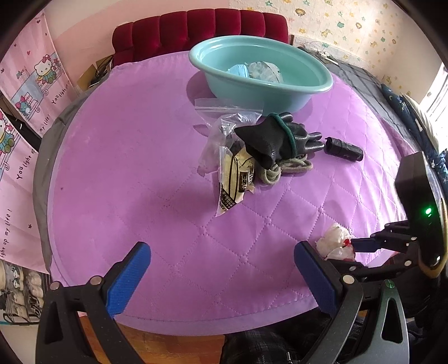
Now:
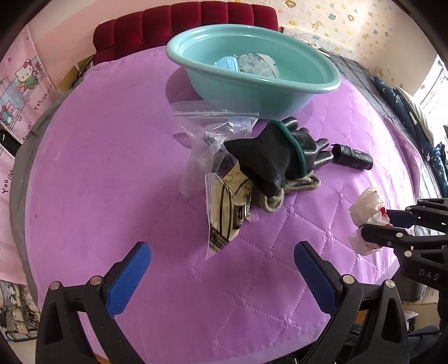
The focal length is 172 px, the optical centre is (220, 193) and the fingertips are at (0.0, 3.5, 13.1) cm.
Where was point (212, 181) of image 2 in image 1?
[224, 153]
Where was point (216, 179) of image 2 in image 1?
[227, 152]
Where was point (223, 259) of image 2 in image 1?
[230, 221]
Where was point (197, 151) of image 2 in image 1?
[213, 137]
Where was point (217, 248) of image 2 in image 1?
[226, 208]
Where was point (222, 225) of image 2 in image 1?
[230, 188]
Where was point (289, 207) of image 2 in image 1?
[286, 185]
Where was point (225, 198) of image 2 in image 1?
[233, 166]
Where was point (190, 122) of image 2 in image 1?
[208, 116]
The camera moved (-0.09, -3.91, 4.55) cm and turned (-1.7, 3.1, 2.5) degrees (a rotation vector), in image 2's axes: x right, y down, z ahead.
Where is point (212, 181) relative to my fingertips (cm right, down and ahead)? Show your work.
Match in image 1: (224, 153)
Lens distortion: small
Without the rotation = (224, 153) rotated by (1.7, -3.1, -2.5) degrees = (213, 148)
Shift in y = 148 - 181 = -33 px
Pixels from centre = 148 - 193 = -45 px
Depth = (focal length * move down - pixels from centre * move ahead) / shift = (172 * (-3.91) - (-45) * 4.55) / (-33) = (-672.52 - (-204.75)) / (-33) = -467.77 / (-33) = 14.2 cm
Right of the camera = (x - centre x) * depth / focal length = (212 - 220) * 14.2 / 172 = -0.7 cm
Down from the camera = (y - centre y) * depth / focal length = (181 - 193) * 14.2 / 172 = -1.0 cm
Offset = (right, down, depth) - fingertips = (-0.7, -1.0, 14.2) - (0.0, 3.5, 13.1) = (-0.7, -4.5, 1.1) cm
Is that point where the fingertips would close? no
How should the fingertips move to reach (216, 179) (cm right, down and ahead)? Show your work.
Match in image 1: (227, 152)
Lens distortion: small
Without the rotation = (227, 152) rotated by (1.7, -3.1, -2.5) degrees = (216, 147)
Shift in y = 147 - 179 = -32 px
Pixels from centre = 147 - 193 = -46 px
Depth = (focal length * move down - pixels from centre * move ahead) / shift = (172 * (-3.91) - (-46) * 4.55) / (-32) = (-672.52 - (-209.3)) / (-32) = -463.22 / (-32) = 14.5 cm
Right of the camera = (x - centre x) * depth / focal length = (216 - 220) * 14.5 / 172 = -0.3 cm
Down from the camera = (y - centre y) * depth / focal length = (179 - 193) * 14.5 / 172 = -1.2 cm
Offset = (right, down, depth) - fingertips = (-0.3, -1.2, 14.5) - (0.0, 3.5, 13.1) = (-0.3, -4.7, 1.4) cm
Is that point where the fingertips would close? no
